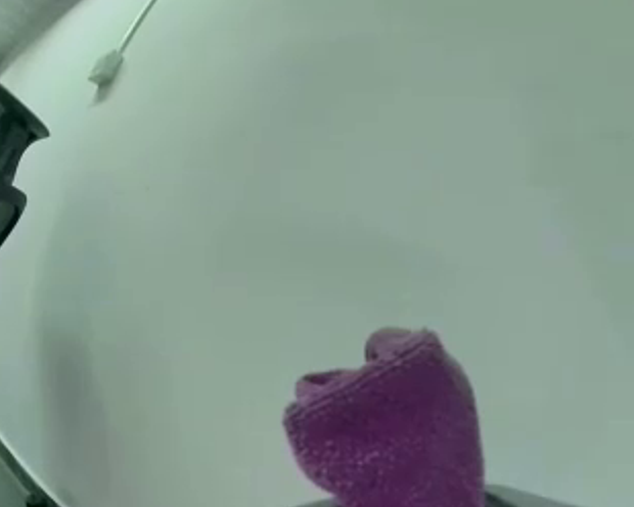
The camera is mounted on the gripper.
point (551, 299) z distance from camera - 13 inches.
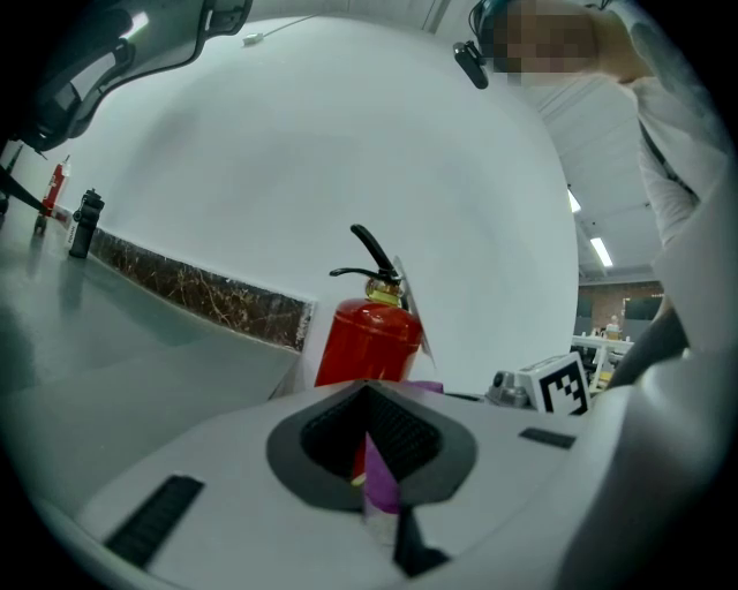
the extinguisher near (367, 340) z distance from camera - 8 inches.
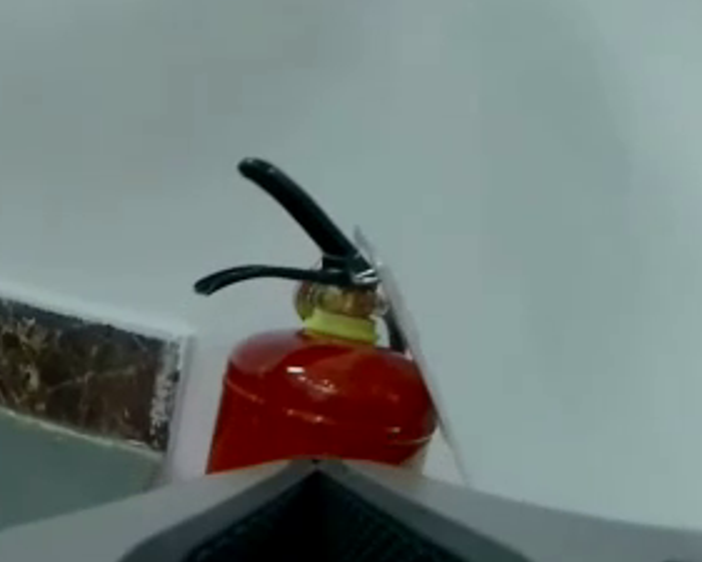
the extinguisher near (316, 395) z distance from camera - 7 inches.
